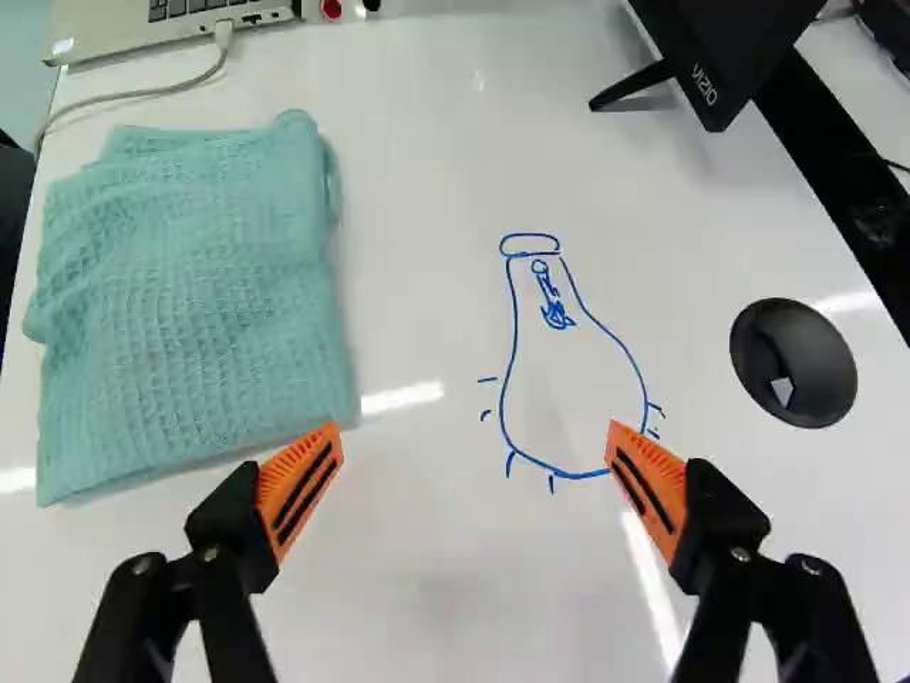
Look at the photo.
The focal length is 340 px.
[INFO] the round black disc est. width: 3.5 inches
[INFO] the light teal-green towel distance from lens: 7.6 inches
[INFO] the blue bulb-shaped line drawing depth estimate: 8.8 inches
